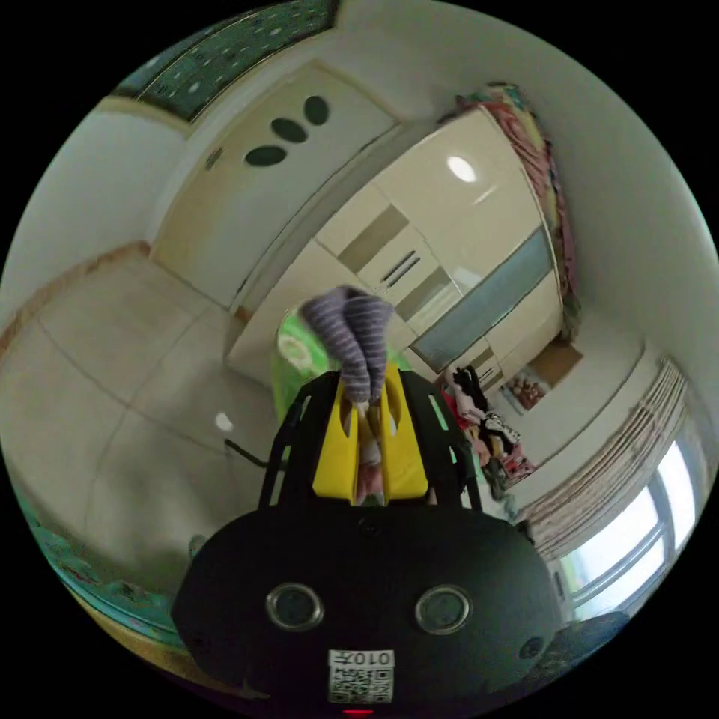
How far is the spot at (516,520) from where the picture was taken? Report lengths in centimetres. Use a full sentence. In camera coordinates, the spot at (516,520) has a depth of 141.3 cm.
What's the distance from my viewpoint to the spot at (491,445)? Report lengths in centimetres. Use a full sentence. The spot at (491,445) is at a depth of 179.6 cm.
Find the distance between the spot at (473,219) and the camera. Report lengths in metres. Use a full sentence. The spot at (473,219) lies at roughly 0.975 m from the camera.
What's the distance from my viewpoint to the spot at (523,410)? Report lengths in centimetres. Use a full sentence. In this image, the depth of the spot at (523,410) is roughly 211.7 cm.
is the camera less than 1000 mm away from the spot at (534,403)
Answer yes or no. No.
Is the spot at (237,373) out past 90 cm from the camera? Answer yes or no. Yes.
